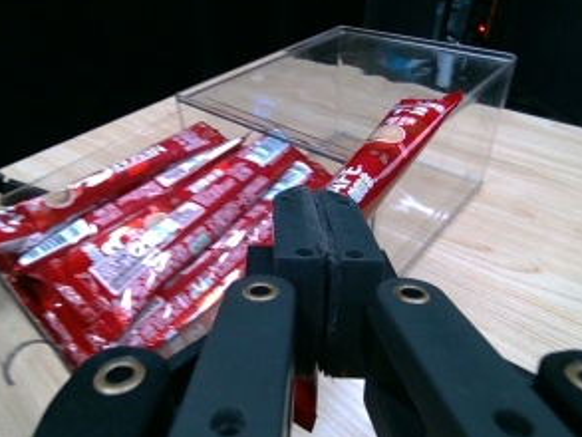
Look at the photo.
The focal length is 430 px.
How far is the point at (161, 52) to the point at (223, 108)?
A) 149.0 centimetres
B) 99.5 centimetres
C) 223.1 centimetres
B)
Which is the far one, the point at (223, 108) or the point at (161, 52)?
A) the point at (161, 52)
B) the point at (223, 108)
A)
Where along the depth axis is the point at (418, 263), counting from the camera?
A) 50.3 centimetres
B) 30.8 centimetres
B)
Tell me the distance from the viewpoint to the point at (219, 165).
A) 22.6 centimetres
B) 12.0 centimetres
A)
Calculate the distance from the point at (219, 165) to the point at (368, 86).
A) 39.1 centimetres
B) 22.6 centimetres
B)
